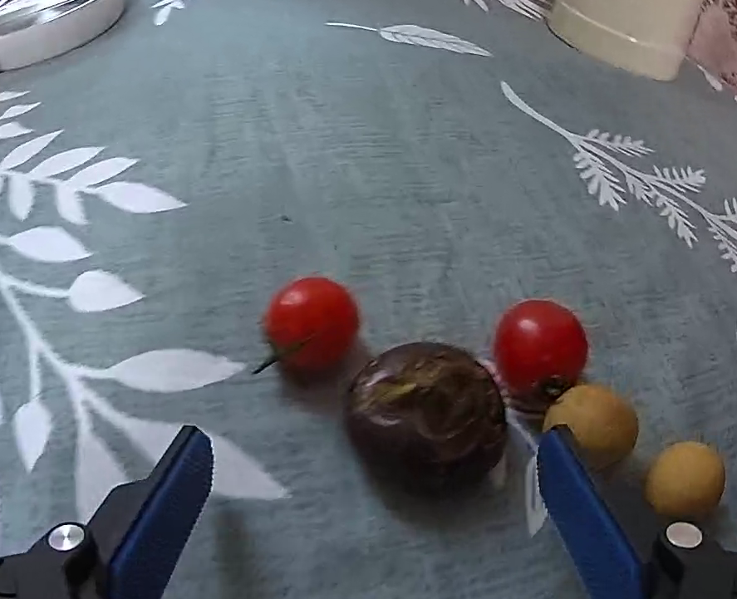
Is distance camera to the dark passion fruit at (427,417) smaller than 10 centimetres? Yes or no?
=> No.
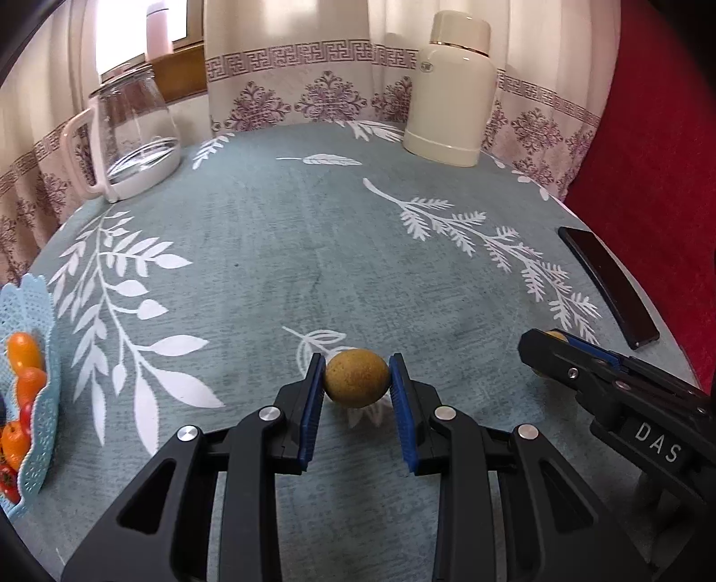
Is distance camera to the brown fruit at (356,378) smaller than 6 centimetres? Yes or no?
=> No.
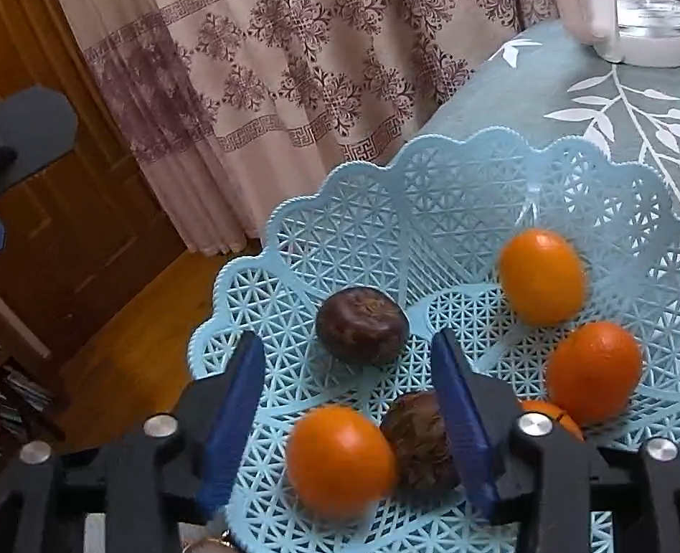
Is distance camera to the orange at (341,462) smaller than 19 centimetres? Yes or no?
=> Yes.
